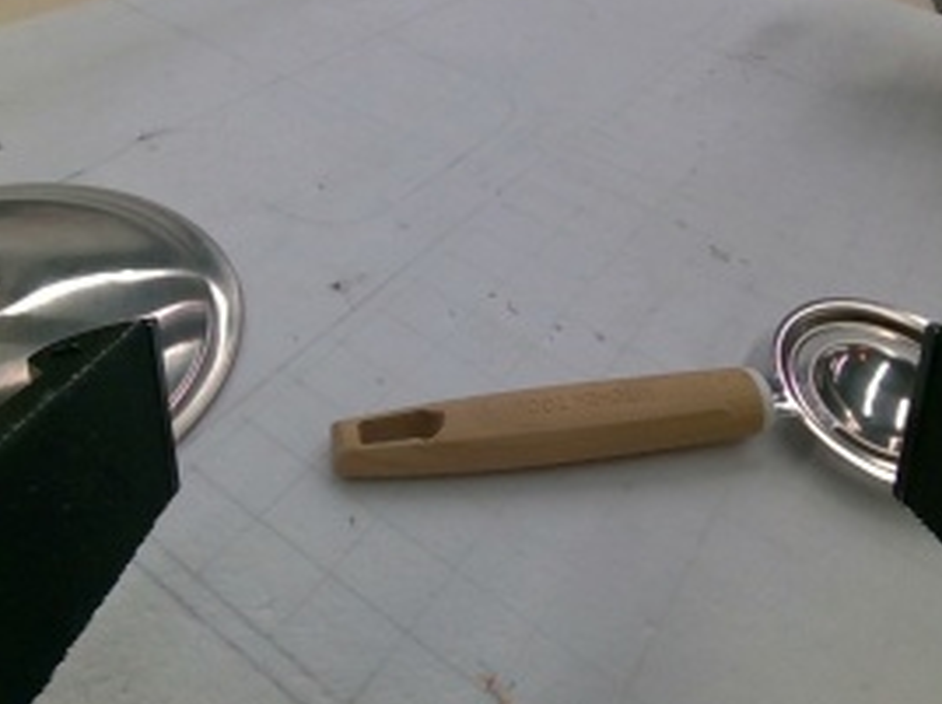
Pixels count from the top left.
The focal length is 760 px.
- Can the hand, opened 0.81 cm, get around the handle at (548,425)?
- no
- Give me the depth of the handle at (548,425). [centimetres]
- That's 20.5 cm.
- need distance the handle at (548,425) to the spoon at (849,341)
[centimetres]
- I get 11.5 cm.
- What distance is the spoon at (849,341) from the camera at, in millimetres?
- Close to 249 mm.
